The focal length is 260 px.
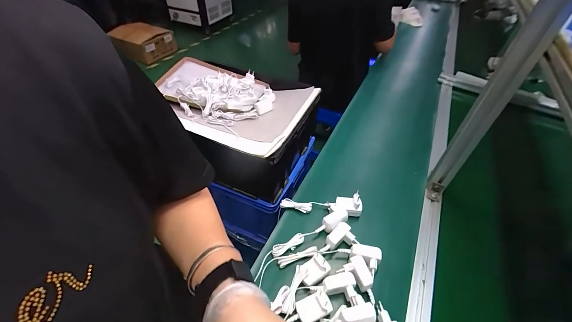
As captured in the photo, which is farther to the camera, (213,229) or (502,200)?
(502,200)

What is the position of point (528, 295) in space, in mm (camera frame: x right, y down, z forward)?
(700, 386, 751)

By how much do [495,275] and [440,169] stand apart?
14.27 inches

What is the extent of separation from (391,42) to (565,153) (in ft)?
2.837

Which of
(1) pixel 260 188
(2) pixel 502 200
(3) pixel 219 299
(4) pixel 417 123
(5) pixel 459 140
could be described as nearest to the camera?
(3) pixel 219 299

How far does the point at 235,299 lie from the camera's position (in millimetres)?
224

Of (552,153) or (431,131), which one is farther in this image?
(552,153)

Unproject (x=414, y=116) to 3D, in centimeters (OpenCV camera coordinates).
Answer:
(49.3, -16.8, 99.5)

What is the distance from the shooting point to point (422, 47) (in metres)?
1.559

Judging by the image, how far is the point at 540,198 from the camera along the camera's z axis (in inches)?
45.72

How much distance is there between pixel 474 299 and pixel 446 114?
2.482 feet

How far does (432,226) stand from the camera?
0.639 metres

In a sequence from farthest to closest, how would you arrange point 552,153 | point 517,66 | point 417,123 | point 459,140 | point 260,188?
1. point 552,153
2. point 417,123
3. point 260,188
4. point 459,140
5. point 517,66

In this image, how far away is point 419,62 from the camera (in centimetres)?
136.1

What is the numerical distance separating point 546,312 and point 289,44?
1.616 metres

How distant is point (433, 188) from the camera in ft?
2.240

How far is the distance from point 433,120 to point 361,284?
2.415 feet

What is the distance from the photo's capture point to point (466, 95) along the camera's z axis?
1.102m

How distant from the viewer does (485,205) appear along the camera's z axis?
2.349ft

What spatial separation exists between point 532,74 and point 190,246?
158.3 cm

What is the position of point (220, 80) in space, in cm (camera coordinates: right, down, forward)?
(-25.2, -30.8, 100.3)

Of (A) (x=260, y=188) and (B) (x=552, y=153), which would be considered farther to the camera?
(B) (x=552, y=153)

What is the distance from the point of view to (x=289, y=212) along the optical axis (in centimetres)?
63.9
